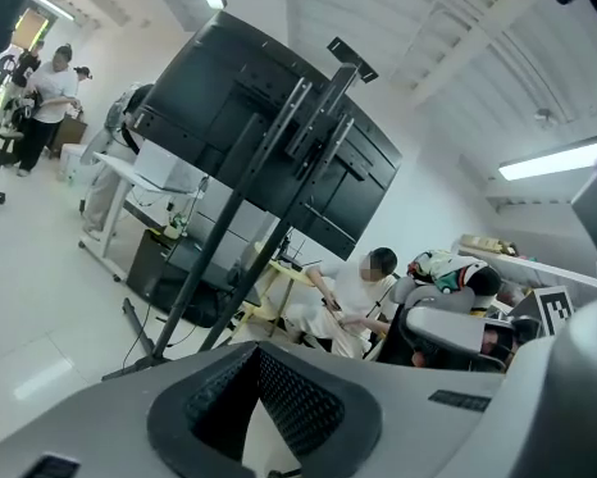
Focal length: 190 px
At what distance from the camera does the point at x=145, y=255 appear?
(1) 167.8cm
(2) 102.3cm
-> 2
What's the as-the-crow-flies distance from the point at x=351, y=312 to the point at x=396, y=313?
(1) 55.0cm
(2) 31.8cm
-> 1
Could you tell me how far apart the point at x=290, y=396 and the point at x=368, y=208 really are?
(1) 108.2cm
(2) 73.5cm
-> 1
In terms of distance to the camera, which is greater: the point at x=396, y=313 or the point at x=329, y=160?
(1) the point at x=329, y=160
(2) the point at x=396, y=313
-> 2
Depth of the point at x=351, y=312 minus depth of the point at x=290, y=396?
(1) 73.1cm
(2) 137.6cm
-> 2
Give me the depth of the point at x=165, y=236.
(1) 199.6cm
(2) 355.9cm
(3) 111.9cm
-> 3
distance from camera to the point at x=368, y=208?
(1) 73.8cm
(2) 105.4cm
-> 2
